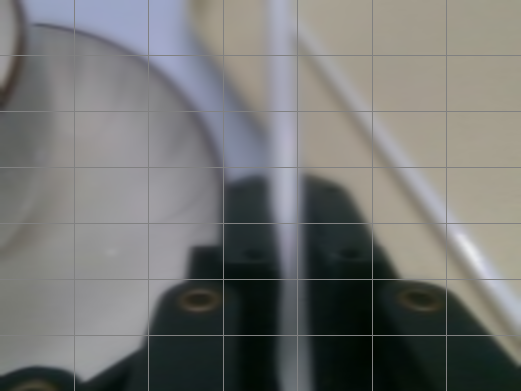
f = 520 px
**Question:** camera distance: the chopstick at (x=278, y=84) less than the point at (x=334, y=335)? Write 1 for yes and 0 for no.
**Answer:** 0

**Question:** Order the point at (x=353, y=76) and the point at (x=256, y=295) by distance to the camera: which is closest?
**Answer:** The point at (x=256, y=295).

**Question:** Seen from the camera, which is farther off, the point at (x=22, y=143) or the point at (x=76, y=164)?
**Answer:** The point at (x=76, y=164).

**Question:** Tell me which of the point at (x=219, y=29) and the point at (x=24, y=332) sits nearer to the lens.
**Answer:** The point at (x=24, y=332).

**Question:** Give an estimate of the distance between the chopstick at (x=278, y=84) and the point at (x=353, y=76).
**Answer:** 9.5 cm.

